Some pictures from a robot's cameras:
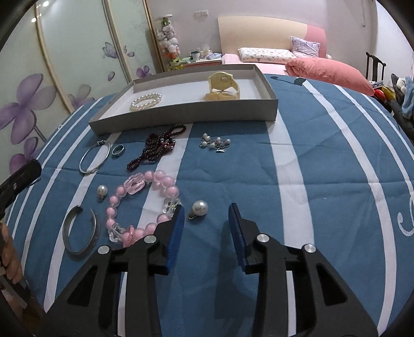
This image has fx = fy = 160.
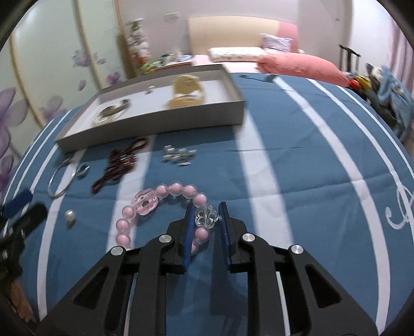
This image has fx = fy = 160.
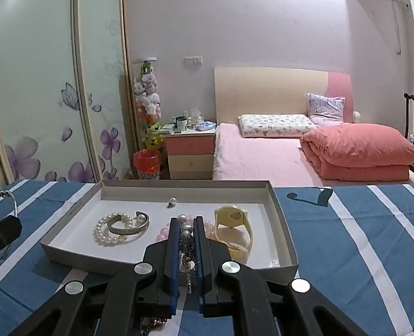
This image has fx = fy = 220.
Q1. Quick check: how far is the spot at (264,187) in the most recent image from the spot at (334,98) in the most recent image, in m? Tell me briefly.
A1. Close to 2.094 meters.

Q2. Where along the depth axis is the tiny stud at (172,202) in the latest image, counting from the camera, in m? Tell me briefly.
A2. Around 0.389 meters.

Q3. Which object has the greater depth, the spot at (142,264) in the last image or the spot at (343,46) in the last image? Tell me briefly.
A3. the spot at (343,46) in the last image

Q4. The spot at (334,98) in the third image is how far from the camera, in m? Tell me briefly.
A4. 1.950 meters.

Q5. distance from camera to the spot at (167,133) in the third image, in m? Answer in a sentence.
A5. That's 2.031 meters.

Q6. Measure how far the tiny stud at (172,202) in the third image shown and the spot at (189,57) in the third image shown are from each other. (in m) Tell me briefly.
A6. Just about 2.032 meters.

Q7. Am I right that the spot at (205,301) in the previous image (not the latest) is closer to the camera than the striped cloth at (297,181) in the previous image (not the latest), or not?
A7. yep

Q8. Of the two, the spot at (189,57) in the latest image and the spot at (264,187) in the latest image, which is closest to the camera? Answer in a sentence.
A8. The spot at (264,187) in the latest image is closest.

